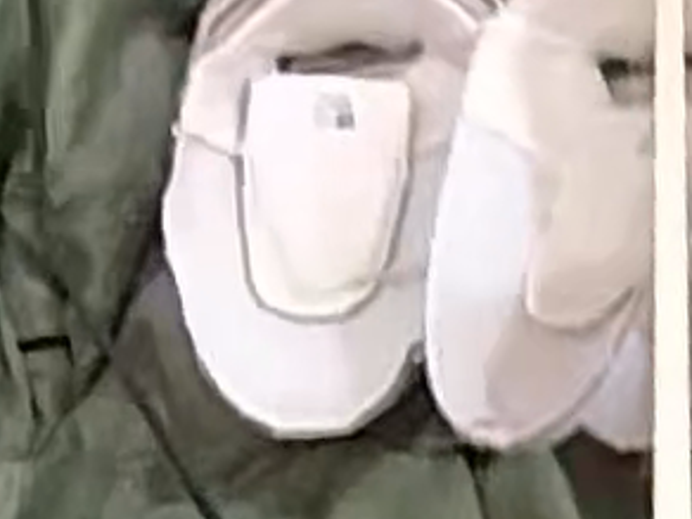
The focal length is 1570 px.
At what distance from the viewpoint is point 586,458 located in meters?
0.70

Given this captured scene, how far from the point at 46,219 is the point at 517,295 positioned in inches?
10.23

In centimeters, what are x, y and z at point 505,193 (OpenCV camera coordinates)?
(7.6, -3.1, 73.7)

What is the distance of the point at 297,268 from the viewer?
2.526ft

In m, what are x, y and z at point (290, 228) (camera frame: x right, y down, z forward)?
(-0.028, -0.016, 0.780)

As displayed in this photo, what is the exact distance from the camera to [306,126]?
80.0 cm

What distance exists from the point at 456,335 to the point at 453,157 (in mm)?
100

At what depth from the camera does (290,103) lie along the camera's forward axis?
804 mm

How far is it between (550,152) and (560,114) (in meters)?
0.02

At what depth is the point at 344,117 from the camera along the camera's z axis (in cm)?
80.0

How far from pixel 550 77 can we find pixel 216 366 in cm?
21.6

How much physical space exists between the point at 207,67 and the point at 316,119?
0.06m

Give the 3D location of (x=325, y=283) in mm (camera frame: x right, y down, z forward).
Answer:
(-10, 11, 765)

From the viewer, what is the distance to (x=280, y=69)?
816mm

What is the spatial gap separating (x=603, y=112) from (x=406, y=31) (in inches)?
4.60

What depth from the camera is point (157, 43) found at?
2.895ft

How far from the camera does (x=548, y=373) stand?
675mm

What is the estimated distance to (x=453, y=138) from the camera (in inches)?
30.07
